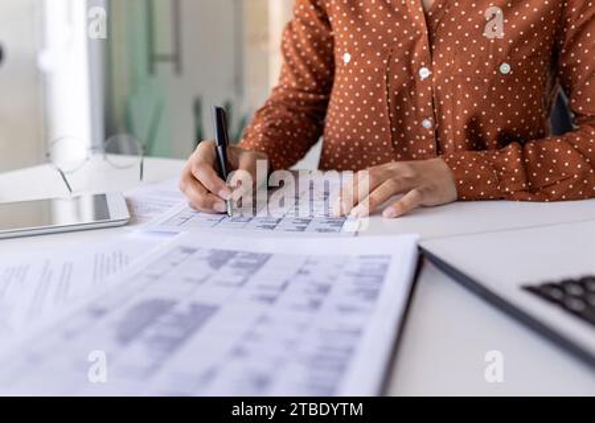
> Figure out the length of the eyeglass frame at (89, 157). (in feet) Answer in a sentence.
Along its longest axis, the eyeglass frame at (89, 157) measures 0.5 ft.
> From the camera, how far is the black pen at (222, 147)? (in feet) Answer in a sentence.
In camera coordinates, the black pen at (222, 147) has a depth of 3.8 ft.
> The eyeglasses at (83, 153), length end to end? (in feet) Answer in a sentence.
The maximum extent of the eyeglasses at (83, 153) is roughly 0.5 ft.
